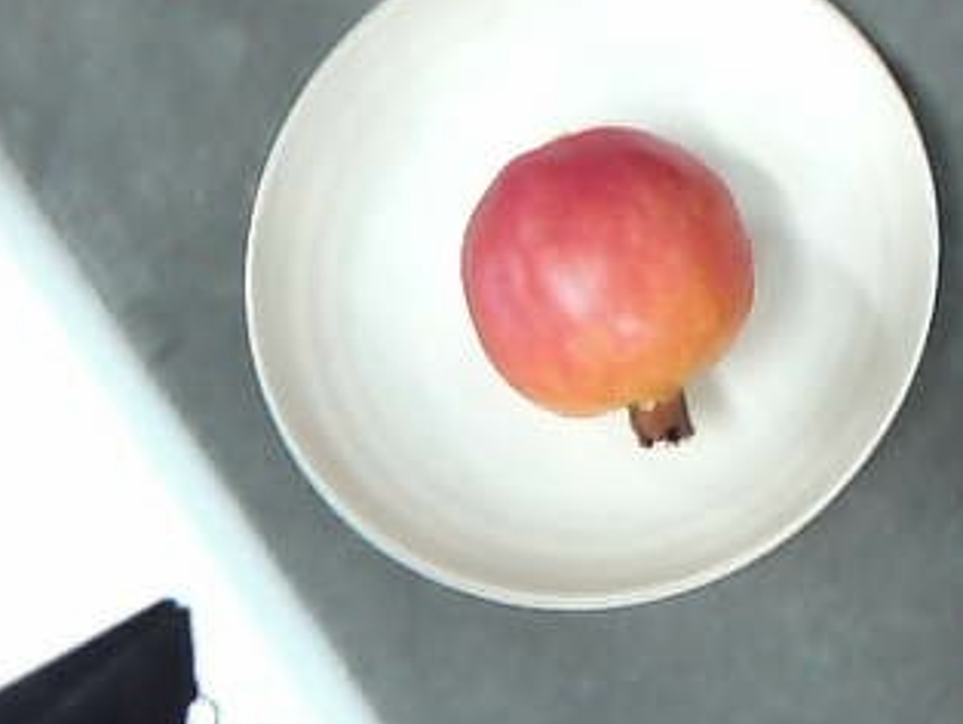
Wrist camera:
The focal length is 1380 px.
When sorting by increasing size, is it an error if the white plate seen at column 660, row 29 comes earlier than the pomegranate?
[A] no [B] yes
B
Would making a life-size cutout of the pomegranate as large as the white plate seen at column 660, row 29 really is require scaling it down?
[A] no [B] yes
A
